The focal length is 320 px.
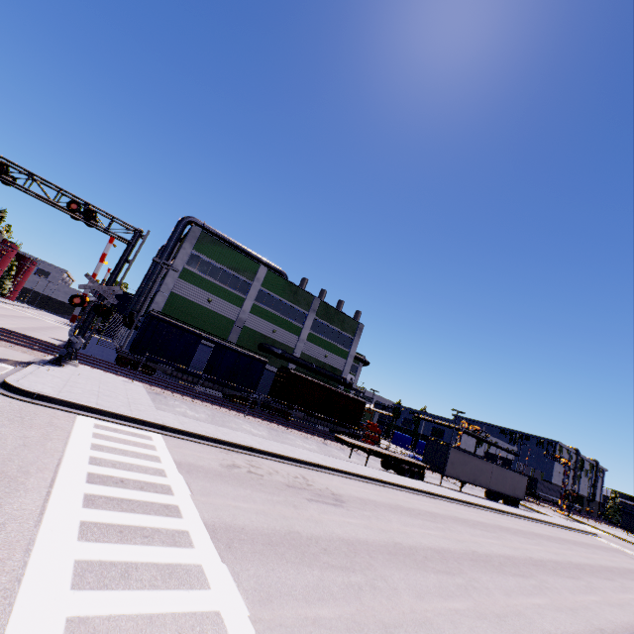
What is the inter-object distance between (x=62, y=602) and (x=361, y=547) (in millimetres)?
7002

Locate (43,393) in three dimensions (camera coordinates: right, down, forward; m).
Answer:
(-9.19, 2.58, 10.64)

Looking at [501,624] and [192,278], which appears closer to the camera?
[501,624]

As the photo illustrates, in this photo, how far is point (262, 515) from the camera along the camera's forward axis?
8.21 metres

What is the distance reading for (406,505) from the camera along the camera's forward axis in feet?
51.8

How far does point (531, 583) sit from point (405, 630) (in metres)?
8.56

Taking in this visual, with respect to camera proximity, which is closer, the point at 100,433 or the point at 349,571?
the point at 349,571

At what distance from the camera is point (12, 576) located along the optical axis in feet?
12.5

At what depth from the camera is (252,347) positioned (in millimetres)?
35312

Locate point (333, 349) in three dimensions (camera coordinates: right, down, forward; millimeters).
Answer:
(2137, 4208, 41438)

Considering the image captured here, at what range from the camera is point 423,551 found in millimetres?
10078

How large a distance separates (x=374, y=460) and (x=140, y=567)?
28.9m

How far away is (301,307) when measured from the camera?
3891cm

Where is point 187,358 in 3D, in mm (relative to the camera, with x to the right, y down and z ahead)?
(-10909, 3469, 26750)

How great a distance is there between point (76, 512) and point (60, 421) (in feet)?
17.8

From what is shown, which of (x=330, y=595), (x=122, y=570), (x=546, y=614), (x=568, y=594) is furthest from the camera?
(x=568, y=594)

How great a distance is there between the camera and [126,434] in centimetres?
1065

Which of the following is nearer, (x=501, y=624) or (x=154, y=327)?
(x=501, y=624)

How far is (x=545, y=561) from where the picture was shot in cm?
1501

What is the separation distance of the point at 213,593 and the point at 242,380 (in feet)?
82.6

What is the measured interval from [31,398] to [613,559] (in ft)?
125

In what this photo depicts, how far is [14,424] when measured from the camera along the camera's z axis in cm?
812

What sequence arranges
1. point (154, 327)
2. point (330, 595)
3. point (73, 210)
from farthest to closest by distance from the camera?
1. point (154, 327)
2. point (73, 210)
3. point (330, 595)
